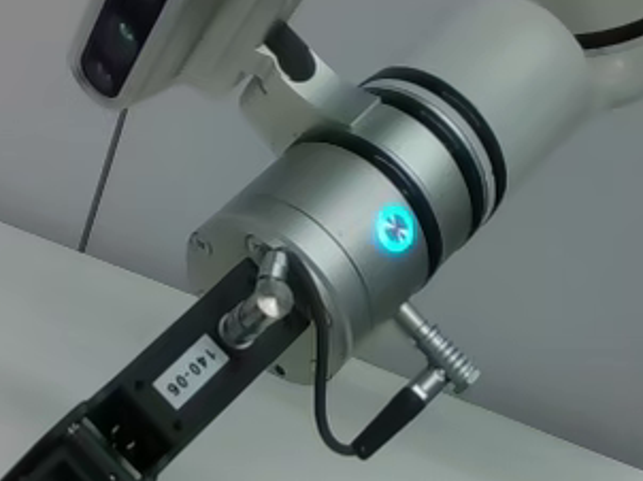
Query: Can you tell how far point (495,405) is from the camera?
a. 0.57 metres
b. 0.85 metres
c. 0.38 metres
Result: b
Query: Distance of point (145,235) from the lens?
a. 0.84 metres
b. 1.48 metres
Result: a
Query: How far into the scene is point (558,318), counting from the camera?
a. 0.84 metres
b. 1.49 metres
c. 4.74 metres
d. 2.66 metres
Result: a
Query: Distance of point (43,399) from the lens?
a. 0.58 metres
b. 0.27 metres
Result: a
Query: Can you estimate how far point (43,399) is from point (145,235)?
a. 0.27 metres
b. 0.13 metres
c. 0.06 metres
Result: a
